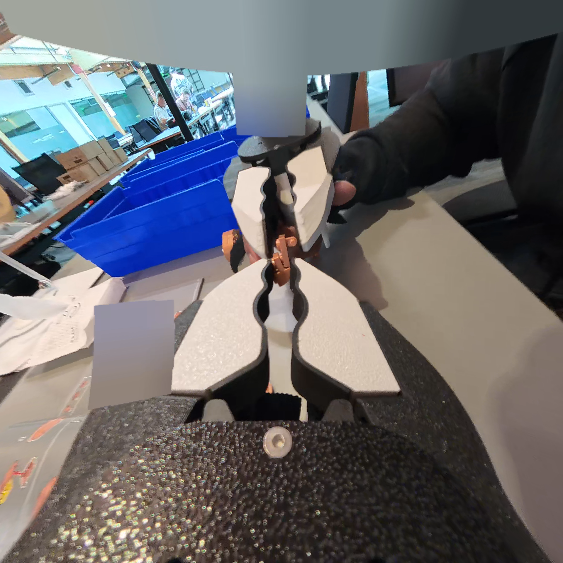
Q: depth from camera for the grey bench located at (426, 274)
(in inches) Leave out the unit.
A: 8.9
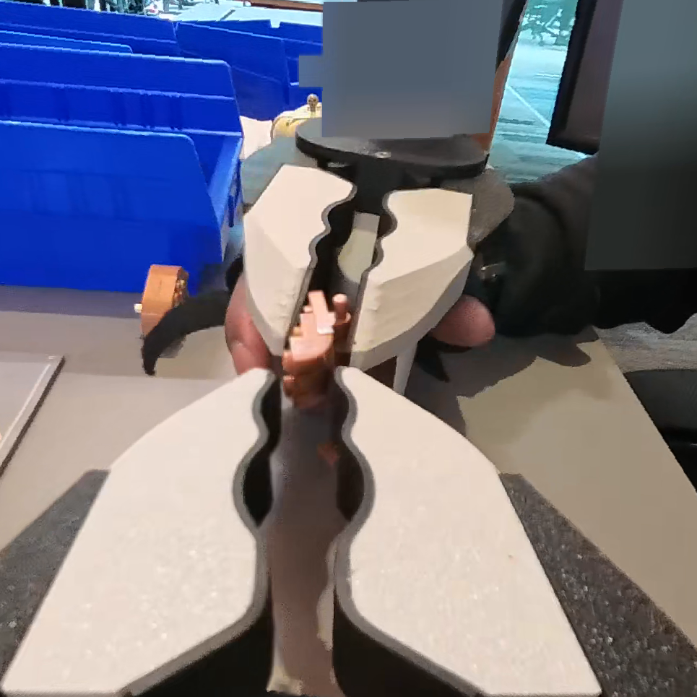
Q: depth from camera for the surface at (250, 198)
(in inches) Leave out the unit.
A: 7.3
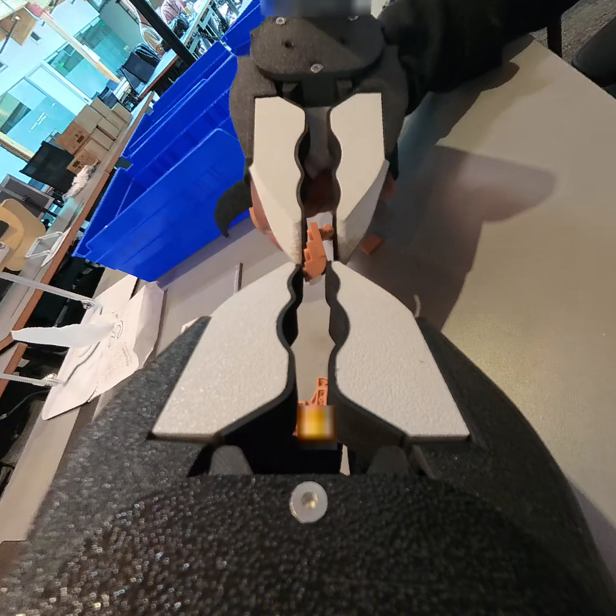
Q: depth from camera for the grey table located at (543, 282)
(in inches) Leave out the unit.
A: 6.5
